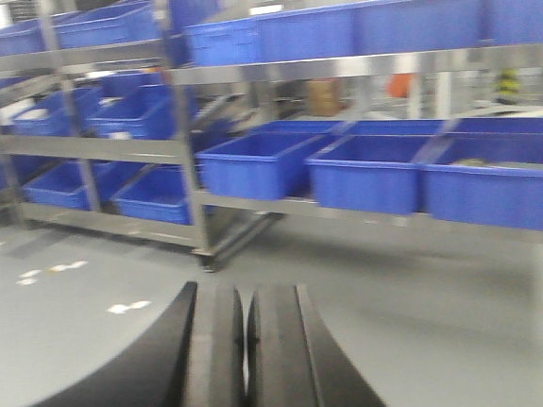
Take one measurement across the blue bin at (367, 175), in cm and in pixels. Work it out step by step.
Actual size ≈ 34.0 cm
Endpoints: (311, 175), (418, 175)
Size in the image = 418 - 311 = 107 px
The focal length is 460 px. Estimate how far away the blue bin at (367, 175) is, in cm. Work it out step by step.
Distance from the camera = focal length * actual size / size in the image = 460 * 34.0 / 107 = 146.2 cm
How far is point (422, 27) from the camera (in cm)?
135.3
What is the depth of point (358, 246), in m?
2.140
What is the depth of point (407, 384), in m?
1.339
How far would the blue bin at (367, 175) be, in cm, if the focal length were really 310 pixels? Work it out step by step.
Distance from the camera = focal length * actual size / size in the image = 310 * 34.0 / 107 = 98.5 cm
